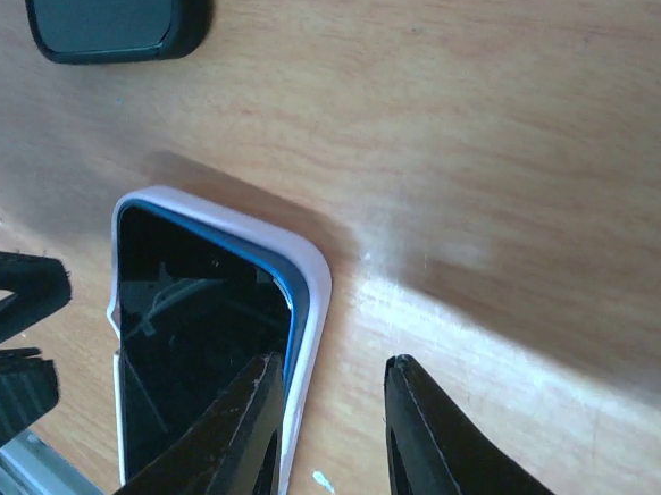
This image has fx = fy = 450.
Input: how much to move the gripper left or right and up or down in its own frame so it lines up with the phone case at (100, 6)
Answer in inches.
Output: The in-plane displacement from the gripper axis to the phone case at (100, 6) amounts to 2.8 inches to the left and 2.8 inches up.
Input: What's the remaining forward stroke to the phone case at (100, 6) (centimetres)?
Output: The phone case at (100, 6) lies ahead of the gripper tips, along the gripper axis, by 7.5 centimetres.
